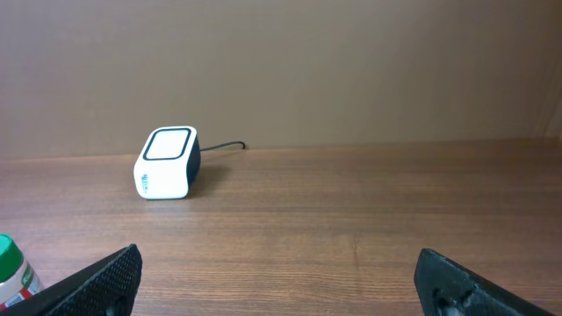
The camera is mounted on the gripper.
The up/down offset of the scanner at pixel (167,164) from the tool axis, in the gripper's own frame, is 13.0cm down.
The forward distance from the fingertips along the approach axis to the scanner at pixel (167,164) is 33.8cm.
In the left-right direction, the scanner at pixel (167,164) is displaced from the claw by 18.1cm to the left.
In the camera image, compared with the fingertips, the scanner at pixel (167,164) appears higher.
